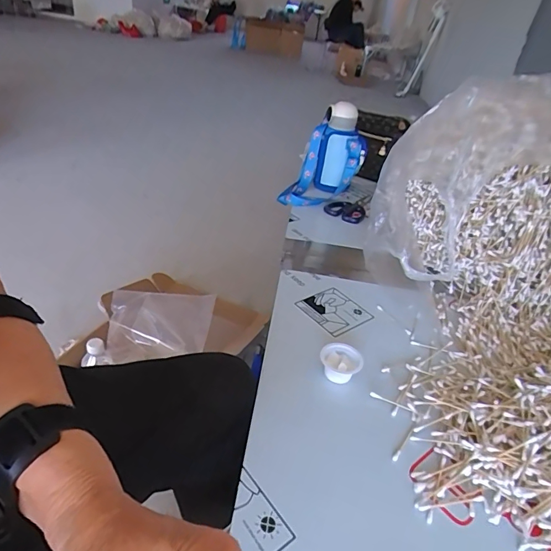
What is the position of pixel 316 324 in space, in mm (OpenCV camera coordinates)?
(62, 74, 626)

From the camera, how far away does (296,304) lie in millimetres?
659

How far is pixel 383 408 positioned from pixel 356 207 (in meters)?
0.59

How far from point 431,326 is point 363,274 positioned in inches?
6.23

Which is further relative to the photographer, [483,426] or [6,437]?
[483,426]

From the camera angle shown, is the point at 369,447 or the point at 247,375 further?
the point at 247,375

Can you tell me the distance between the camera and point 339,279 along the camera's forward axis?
727 millimetres

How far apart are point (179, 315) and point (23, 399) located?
0.85 m

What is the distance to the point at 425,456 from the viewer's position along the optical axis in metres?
0.45

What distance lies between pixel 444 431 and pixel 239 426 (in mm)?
233

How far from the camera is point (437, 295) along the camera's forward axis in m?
0.72

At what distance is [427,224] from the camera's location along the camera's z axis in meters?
0.72

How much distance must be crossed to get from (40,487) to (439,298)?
2.109 feet

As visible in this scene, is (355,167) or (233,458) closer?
(233,458)

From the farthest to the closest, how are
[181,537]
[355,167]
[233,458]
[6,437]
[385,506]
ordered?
1. [355,167]
2. [233,458]
3. [385,506]
4. [6,437]
5. [181,537]

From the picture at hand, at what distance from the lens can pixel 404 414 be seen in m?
0.50

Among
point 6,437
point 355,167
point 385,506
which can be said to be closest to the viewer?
point 6,437

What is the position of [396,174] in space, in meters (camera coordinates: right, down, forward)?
(0.214, -0.178, 0.732)

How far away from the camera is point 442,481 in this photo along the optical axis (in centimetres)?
42.9

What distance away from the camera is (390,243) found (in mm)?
689

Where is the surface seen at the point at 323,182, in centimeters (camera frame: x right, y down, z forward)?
(12.2, -23.5, 105.3)

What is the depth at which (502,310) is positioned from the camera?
0.67m

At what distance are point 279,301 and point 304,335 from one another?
0.273 ft
